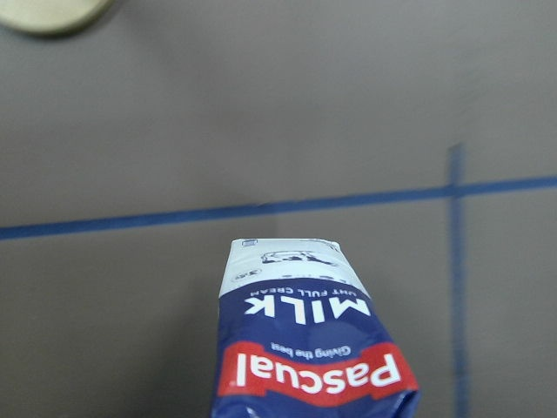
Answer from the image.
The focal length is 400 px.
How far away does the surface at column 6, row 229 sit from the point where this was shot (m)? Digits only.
0.341
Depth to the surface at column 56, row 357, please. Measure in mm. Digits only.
347
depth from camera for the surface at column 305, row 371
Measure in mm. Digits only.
156
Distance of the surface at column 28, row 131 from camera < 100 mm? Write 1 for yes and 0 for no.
0
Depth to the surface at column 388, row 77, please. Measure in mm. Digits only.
363
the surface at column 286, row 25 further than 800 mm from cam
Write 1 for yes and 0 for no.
0
